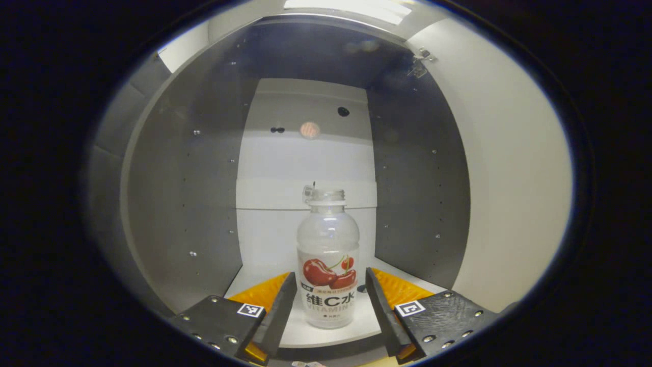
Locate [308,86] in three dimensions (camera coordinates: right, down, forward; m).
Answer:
(-0.053, -0.349, 0.419)

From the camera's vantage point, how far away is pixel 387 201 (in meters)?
0.379

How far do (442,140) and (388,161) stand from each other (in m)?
0.172

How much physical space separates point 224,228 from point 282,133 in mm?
286

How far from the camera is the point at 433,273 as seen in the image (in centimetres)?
19.8

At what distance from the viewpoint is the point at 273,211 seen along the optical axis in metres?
0.357

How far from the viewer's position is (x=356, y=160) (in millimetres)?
427

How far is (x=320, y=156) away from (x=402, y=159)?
0.198 metres

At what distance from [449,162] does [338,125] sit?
315 mm

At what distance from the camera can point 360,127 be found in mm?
444

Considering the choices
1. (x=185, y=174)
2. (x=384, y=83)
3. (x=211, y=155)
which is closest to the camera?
(x=185, y=174)

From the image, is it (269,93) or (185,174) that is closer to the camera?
(185,174)

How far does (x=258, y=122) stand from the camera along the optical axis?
369mm

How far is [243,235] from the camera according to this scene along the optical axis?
0.332 m

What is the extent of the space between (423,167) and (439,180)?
48mm

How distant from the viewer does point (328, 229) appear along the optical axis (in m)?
0.126

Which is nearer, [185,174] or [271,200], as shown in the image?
[185,174]

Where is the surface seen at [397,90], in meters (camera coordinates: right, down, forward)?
(0.175, -0.261, 0.304)

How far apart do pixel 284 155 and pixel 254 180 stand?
0.330ft

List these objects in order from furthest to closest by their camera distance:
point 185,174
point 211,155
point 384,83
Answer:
point 384,83 > point 211,155 > point 185,174

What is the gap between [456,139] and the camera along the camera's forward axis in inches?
6.93

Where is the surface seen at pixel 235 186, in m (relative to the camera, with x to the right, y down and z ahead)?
(-0.206, 0.002, 0.334)
